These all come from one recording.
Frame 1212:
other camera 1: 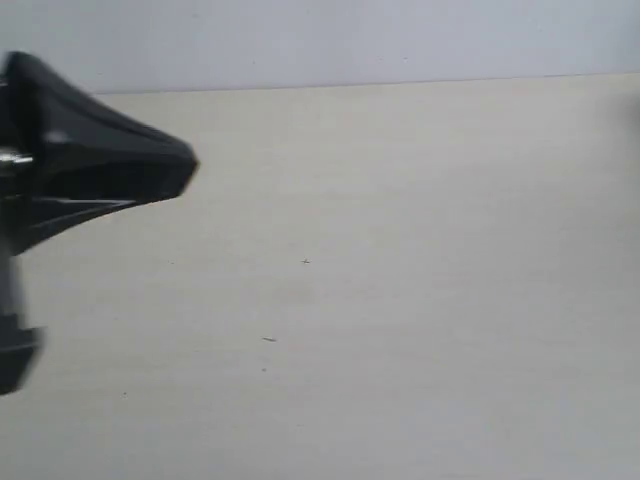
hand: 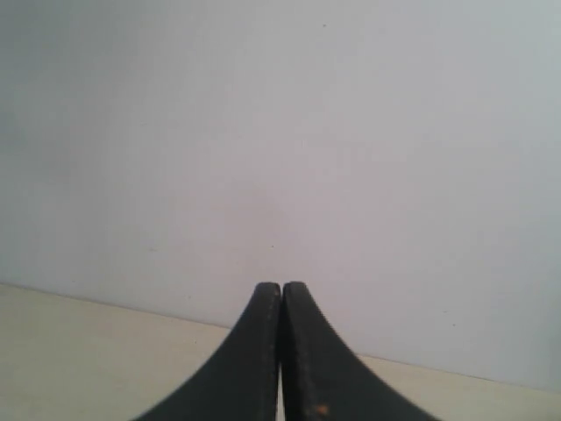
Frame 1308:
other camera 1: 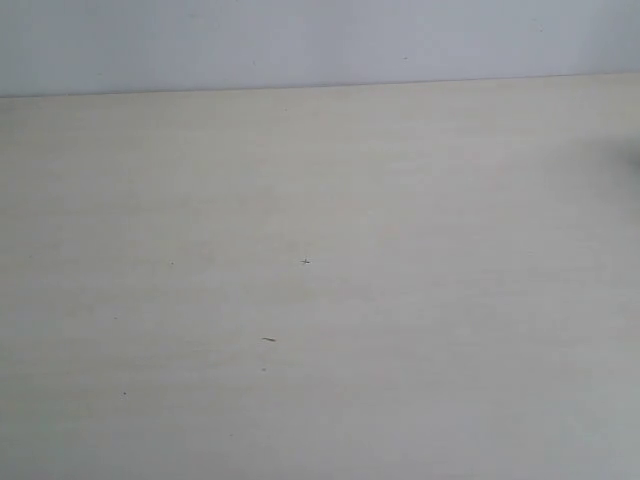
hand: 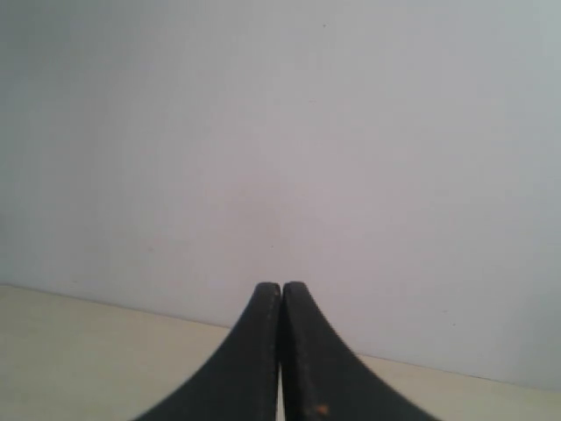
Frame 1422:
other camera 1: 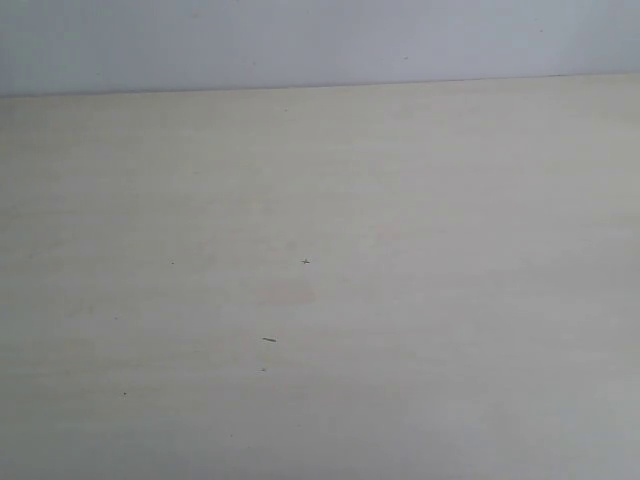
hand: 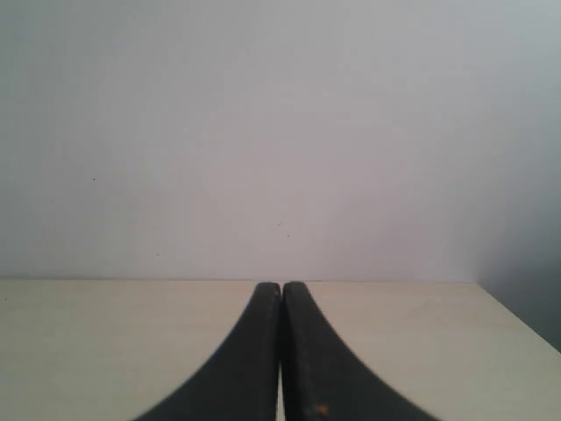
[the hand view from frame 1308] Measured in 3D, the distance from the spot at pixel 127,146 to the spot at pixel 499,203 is 59.4 cm.
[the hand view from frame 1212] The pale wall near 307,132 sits 65.8 cm from the camera.
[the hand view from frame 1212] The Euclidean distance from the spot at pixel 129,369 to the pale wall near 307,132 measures 44.0 cm.
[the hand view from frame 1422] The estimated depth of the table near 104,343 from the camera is 52.8 cm.
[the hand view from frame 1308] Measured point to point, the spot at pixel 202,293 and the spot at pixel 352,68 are 46.3 cm apart.
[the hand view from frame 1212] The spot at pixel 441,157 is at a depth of 61.5 cm.
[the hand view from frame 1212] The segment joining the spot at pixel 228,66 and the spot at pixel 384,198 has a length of 31.2 cm.
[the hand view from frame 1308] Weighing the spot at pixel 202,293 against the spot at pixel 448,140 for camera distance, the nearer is the spot at pixel 448,140.
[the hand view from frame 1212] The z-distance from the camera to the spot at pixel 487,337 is 66.2 cm.
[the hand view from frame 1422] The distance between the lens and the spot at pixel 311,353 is 8.1 cm.
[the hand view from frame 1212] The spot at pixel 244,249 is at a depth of 73.8 cm.
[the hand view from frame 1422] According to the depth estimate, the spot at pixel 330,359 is 7.9 cm from the camera.
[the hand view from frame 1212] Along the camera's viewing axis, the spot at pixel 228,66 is 66.5 cm out.
